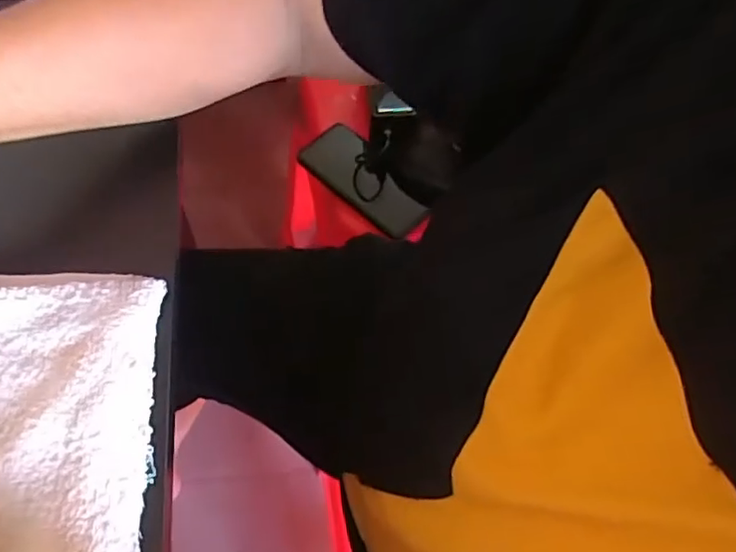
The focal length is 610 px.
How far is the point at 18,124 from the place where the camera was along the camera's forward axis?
29.2 centimetres

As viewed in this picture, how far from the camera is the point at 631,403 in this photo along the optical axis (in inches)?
8.89

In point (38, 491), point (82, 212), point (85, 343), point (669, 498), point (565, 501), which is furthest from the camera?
point (82, 212)

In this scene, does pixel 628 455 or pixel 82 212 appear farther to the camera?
pixel 82 212

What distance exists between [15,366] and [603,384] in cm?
26.8

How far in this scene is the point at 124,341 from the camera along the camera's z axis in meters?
0.290

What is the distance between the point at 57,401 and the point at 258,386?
0.332m

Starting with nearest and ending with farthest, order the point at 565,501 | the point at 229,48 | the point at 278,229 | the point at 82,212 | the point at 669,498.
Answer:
the point at 669,498, the point at 565,501, the point at 229,48, the point at 82,212, the point at 278,229

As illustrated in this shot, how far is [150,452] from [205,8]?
229 millimetres

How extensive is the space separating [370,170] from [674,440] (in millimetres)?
575

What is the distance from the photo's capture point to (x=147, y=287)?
0.312 metres

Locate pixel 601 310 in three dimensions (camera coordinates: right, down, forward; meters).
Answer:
(0.088, 0.013, 0.239)

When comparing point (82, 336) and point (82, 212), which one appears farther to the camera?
point (82, 212)

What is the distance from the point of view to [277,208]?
1263mm

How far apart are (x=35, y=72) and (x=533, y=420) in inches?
10.81

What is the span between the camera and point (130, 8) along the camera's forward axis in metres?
0.298

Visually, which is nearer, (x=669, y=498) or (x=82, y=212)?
(x=669, y=498)

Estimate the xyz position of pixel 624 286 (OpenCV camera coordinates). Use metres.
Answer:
(0.095, 0.004, 0.234)

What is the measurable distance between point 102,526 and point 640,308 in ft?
0.771

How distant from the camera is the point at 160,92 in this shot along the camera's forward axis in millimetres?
326

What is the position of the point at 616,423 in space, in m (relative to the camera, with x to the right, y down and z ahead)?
(0.089, 0.053, 0.228)

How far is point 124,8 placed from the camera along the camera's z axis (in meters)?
0.297

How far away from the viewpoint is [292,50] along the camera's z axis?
13.86 inches
